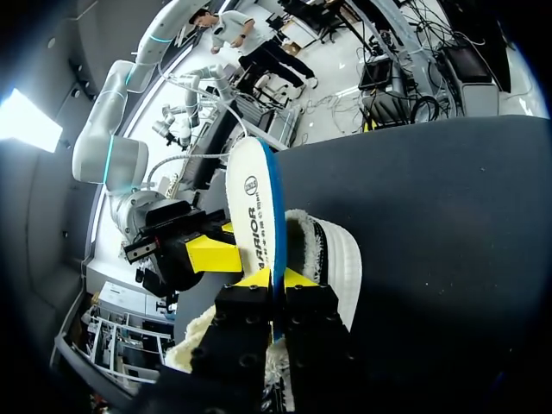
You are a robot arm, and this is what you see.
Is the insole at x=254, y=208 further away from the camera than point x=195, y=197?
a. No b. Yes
a

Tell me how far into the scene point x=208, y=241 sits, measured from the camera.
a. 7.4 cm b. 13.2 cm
b

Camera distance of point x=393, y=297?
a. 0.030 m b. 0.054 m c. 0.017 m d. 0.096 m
d

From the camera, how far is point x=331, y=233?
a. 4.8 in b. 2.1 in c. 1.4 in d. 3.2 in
a

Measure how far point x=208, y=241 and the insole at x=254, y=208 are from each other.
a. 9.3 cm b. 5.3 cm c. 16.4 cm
b

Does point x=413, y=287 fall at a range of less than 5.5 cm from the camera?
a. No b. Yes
a

